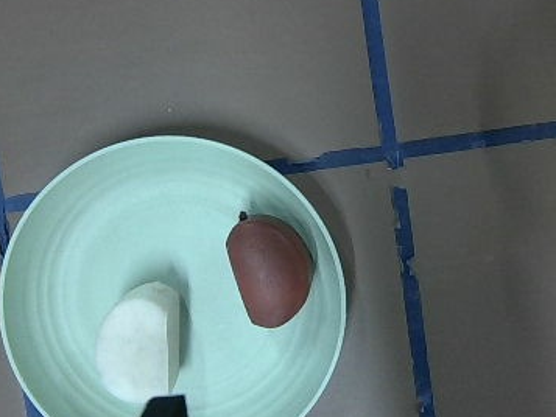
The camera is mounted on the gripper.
The spot at [503, 3] sits 0.41m from the camera.
The camera's distance to the spot at [156, 251] comes out to 0.45m.
Measured point to point, the spot at [464, 279] and the spot at [503, 3] are 0.17m apart.
The camera sees the spot at [235, 98] at a depth of 0.44m.
In this image, the depth of the spot at [147, 341] is roughly 0.42m.
